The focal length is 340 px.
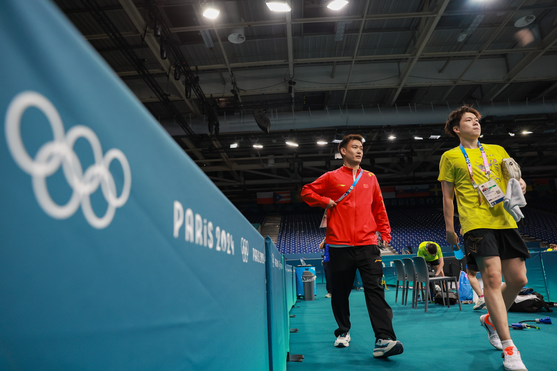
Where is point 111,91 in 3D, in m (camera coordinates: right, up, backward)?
(-0.15, 0.08, -0.29)

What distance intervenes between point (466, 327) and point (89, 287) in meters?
3.66

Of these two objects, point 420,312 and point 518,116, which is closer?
point 420,312

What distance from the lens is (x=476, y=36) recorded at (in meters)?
8.03

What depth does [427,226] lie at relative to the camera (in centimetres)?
1836

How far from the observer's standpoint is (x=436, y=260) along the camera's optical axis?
5707 mm

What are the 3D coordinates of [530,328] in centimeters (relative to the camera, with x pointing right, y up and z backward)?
(215, -122, -288)

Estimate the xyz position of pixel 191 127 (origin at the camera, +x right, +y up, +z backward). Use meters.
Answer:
(-2.64, 1.78, -10.32)

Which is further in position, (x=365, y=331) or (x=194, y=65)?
(x=194, y=65)

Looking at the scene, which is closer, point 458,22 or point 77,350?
point 77,350

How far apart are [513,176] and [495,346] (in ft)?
3.63

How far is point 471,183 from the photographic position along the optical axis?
2080 millimetres

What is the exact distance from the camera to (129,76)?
28.9 feet

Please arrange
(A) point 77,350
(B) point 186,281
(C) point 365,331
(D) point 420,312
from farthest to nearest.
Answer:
(D) point 420,312, (C) point 365,331, (B) point 186,281, (A) point 77,350

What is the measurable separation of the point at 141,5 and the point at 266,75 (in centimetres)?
344

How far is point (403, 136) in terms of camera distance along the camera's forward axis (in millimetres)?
11461

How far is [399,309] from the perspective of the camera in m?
4.88

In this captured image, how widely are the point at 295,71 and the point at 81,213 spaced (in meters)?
9.30

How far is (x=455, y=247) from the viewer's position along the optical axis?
111 inches

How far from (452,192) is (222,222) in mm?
2048

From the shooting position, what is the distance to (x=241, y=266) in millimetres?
792

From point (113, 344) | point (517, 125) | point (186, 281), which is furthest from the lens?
point (517, 125)

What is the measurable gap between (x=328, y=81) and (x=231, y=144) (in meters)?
3.85
